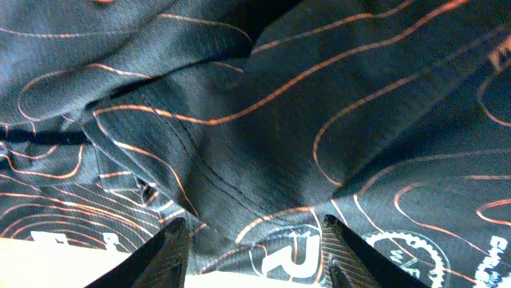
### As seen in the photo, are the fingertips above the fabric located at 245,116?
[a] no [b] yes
[a]

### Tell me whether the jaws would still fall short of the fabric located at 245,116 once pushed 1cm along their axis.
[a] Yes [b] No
[a]

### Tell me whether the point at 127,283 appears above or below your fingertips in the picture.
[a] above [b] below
[b]

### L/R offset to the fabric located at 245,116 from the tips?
Left: 0.3cm

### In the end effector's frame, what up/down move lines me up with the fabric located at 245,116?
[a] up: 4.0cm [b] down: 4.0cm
[a]

